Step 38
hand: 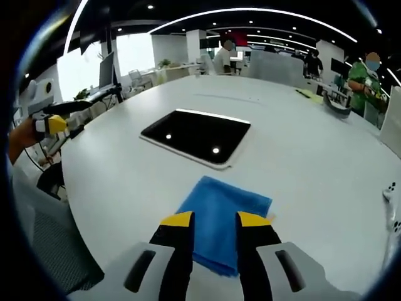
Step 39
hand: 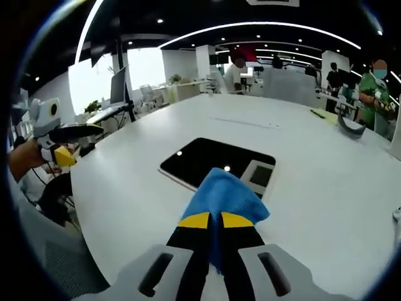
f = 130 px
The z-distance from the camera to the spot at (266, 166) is 10.2 inches.
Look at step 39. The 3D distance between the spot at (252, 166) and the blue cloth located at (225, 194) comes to 6.2 inches.
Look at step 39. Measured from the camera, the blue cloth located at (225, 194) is 5.0 inches away.
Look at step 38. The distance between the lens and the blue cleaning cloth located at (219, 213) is 5.4 inches.
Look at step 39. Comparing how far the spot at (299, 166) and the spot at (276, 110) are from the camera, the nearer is the spot at (299, 166).
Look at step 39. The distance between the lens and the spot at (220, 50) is 206.5 inches.
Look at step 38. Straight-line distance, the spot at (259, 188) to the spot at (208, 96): 16.6 inches.
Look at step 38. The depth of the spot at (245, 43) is 75.9 inches.
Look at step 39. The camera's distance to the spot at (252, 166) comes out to 10.4 inches.
